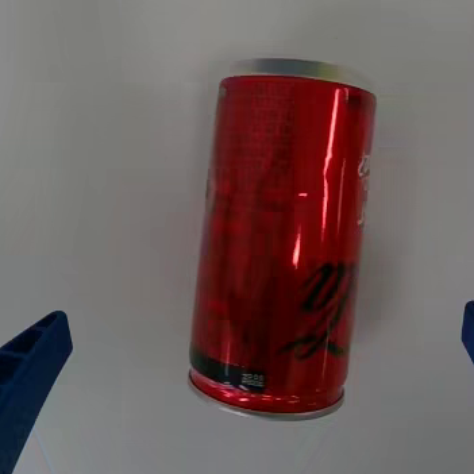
In reality, the small red can located at (288,237) is 2 inches wide.
Measured from the camera, the small red can located at (288,237) is 6 inches away.
The actual length of the small red can located at (288,237) is close to 4 inches.
